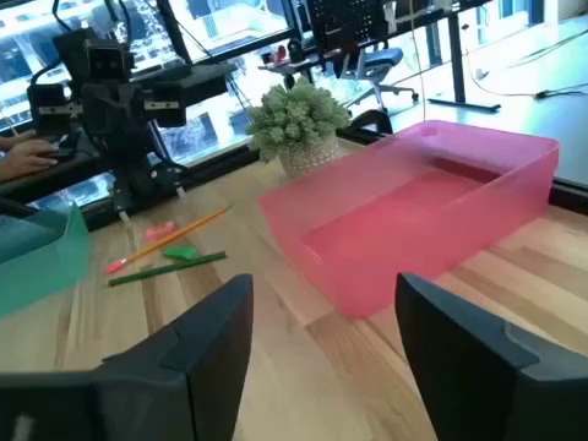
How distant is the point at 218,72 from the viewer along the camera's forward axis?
1154mm

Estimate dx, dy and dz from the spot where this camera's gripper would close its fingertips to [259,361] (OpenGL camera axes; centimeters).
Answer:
(-3.8, -9.7, -21.4)

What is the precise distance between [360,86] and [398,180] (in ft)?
10.525

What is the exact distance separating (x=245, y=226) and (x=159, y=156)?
11.08 inches

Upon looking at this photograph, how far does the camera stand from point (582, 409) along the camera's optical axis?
0.157 feet

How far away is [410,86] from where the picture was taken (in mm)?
3562

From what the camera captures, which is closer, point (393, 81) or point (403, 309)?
point (403, 309)

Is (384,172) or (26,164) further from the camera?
(26,164)

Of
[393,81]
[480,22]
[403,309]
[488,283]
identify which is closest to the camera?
[403,309]

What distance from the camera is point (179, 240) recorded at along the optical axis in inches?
22.06

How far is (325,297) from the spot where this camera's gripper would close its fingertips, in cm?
26.8

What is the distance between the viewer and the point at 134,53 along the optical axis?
556 mm

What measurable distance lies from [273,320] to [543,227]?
26.6 cm

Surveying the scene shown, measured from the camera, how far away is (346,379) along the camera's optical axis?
0.287 metres

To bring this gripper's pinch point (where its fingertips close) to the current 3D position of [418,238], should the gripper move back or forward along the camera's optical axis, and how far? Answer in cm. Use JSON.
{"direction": "forward", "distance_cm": 21.3}

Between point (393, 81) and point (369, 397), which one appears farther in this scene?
point (393, 81)

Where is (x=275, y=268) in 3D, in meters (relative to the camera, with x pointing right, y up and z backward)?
(-0.021, -0.053, -0.434)

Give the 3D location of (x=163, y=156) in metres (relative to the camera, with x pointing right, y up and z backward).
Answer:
(-0.256, 0.126, -0.777)

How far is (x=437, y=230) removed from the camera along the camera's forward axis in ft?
1.079

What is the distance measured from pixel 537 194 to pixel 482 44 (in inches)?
169.57

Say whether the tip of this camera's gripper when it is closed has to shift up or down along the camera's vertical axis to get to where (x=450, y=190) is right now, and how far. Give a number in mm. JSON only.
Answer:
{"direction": "up", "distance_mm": 55}

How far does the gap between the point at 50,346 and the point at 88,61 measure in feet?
1.150

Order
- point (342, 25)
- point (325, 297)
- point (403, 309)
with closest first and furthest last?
point (403, 309), point (325, 297), point (342, 25)

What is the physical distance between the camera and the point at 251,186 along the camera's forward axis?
662 mm

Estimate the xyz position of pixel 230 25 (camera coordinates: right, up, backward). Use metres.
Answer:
(-0.517, 1.601, -3.244)

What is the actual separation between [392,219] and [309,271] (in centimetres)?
13.4

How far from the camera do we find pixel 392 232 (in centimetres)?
43.1
